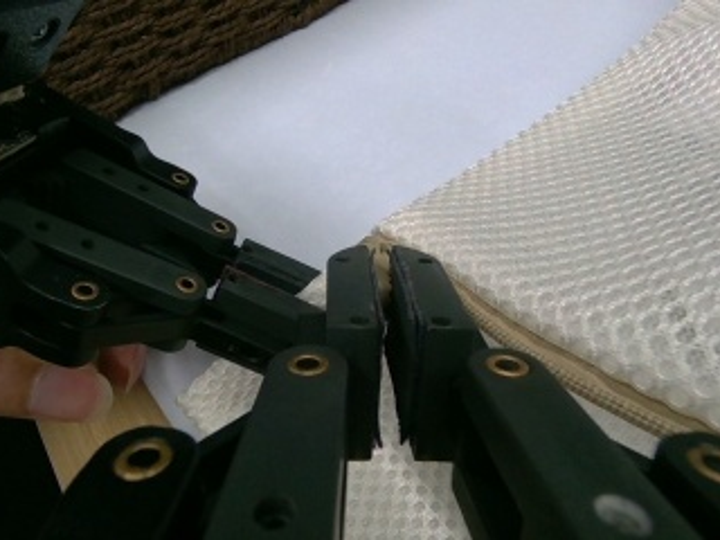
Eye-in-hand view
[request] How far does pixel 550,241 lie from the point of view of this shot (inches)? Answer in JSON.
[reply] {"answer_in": 5.3}
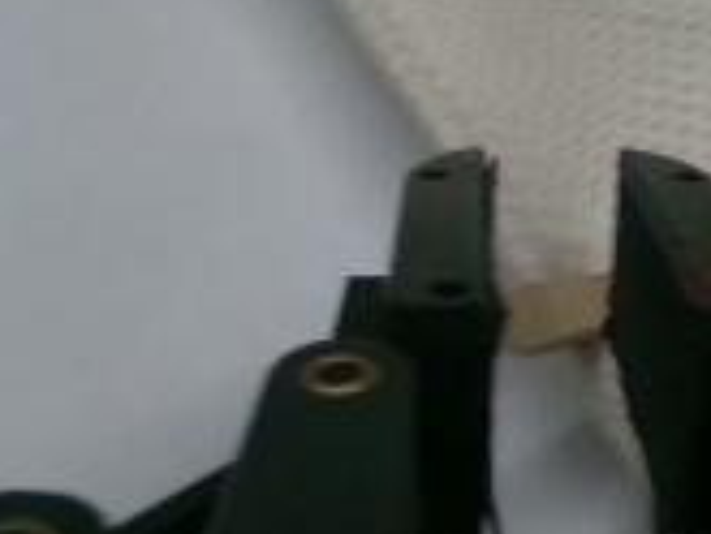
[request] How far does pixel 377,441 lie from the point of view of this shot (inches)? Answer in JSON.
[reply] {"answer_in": 2.6}
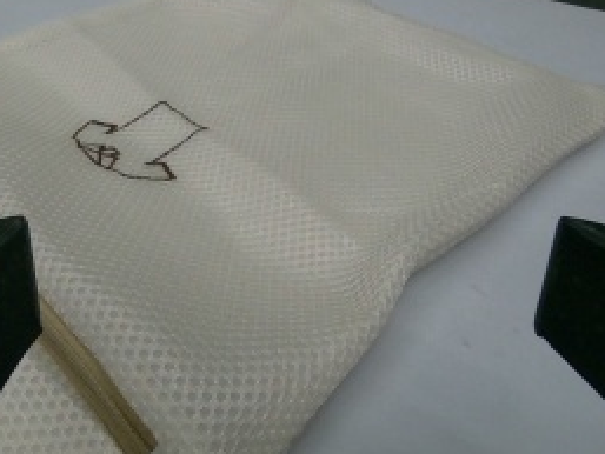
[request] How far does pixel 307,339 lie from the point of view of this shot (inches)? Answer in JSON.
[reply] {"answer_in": 6.8}
